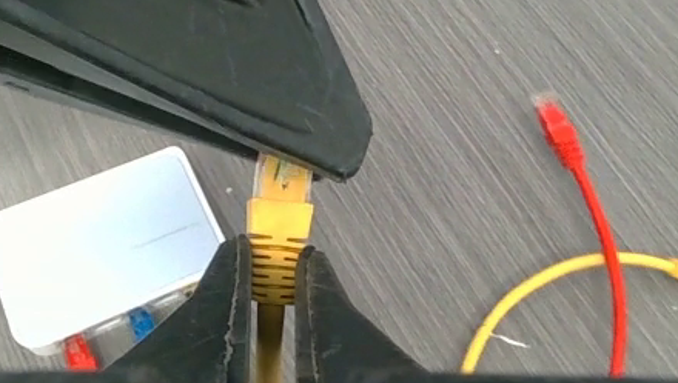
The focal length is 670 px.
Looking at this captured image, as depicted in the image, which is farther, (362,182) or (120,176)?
(362,182)

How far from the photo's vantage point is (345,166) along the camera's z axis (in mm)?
127

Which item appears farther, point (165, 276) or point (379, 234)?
point (379, 234)

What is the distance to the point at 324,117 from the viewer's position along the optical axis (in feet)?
0.411

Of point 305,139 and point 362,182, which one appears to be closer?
point 305,139

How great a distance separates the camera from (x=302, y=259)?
0.132 meters

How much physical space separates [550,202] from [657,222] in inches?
2.37

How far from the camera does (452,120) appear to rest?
389 millimetres

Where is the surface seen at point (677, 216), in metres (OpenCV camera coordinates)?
(0.187, 0.014, 0.384)

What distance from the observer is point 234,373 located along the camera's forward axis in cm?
8.0

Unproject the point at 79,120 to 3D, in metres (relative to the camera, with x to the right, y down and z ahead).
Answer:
(-0.143, -0.039, 0.356)

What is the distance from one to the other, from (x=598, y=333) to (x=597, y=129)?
0.398 ft

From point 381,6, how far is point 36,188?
23.0cm

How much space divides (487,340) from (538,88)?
159 millimetres

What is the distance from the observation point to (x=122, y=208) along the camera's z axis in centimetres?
31.5

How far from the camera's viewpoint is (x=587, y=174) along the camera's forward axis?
387mm

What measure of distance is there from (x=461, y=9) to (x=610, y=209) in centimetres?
15.1

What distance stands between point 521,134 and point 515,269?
0.272ft

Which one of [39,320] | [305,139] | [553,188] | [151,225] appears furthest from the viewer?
[553,188]

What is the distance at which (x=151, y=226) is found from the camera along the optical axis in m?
0.314

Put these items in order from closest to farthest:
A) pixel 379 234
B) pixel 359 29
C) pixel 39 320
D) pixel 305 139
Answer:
pixel 305 139 < pixel 39 320 < pixel 379 234 < pixel 359 29

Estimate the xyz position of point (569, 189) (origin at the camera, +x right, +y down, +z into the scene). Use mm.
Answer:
(127, -1, 381)

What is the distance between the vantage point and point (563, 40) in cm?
42.5
